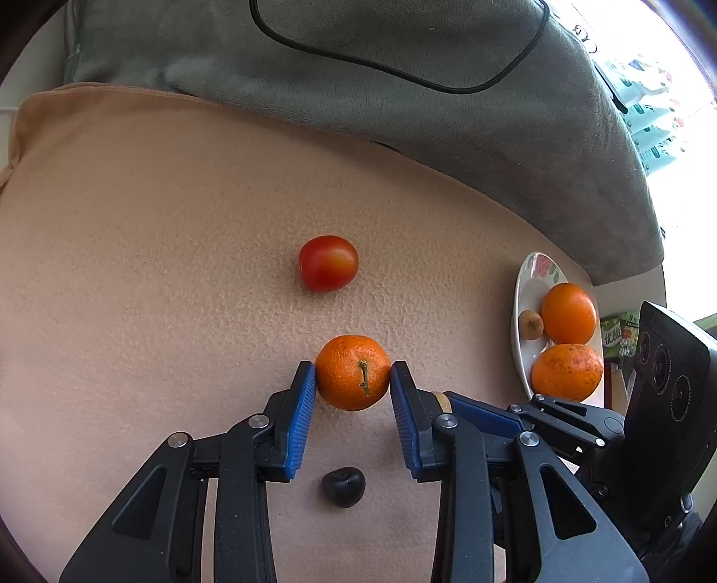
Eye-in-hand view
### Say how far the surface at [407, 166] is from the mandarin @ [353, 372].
distance from the surface at [407, 166] to the mandarin @ [353, 372] is roughly 0.184 metres

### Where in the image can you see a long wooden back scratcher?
No long wooden back scratcher in view, so I can't say.

